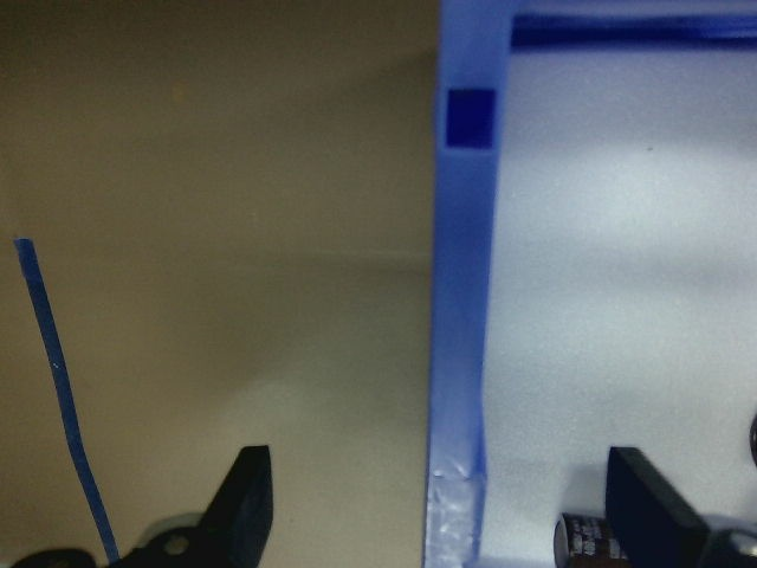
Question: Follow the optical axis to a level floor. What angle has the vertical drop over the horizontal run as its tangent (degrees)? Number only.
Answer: 67

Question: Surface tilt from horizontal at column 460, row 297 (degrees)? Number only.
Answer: 3

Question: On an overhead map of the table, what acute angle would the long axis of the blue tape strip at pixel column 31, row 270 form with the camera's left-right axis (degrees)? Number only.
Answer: 88

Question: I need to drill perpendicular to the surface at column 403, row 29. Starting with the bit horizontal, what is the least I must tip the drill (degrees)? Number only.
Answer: 90

